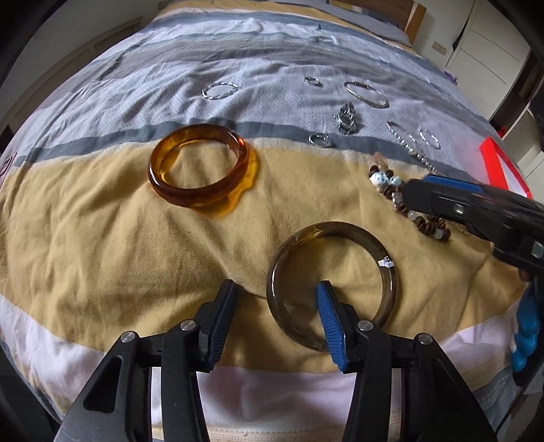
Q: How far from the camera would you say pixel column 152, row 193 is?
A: 12.6 cm.
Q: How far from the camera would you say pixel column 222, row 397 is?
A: 8.0 cm.
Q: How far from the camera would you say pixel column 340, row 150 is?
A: 16.6 cm.
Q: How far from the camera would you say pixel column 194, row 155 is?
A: 14.2 cm.
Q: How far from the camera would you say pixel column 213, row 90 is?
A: 18.8 cm.
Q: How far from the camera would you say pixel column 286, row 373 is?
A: 9.1 cm.
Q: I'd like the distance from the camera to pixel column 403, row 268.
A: 11.2 cm.
